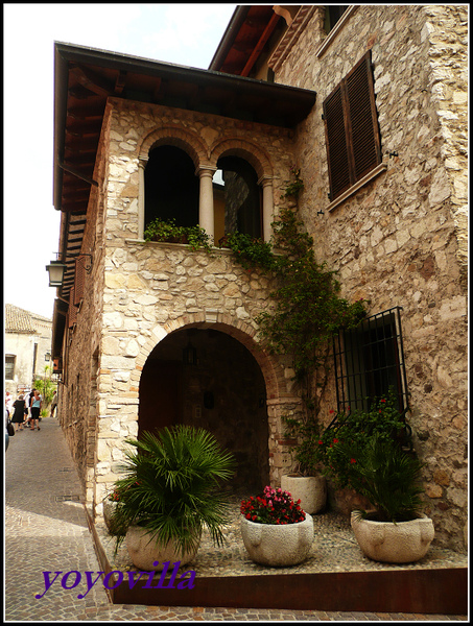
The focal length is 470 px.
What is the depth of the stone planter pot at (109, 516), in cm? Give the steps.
Opposite edges: (107, 499), (108, 530)
Actual span ≈ 34.8 cm
Span in the image = sqrt((108 - 107)^2 + (530 - 499)^2) = 31 px
Depth = focal length * actual span / span in the image = 470 * 34.8 / 31 = 527.6 cm
